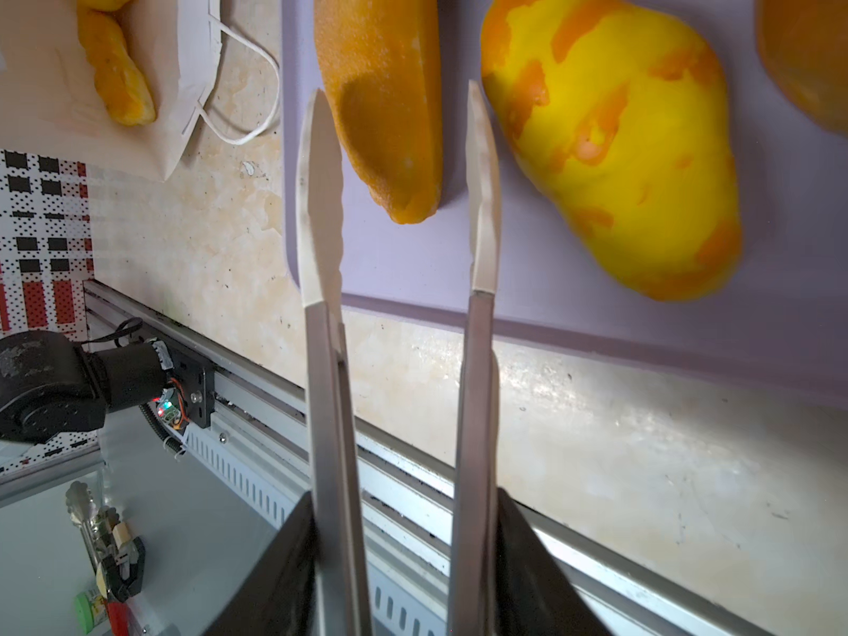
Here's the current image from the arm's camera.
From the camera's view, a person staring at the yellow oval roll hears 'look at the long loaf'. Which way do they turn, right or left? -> left
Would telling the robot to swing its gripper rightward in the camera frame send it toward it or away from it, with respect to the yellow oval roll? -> toward it
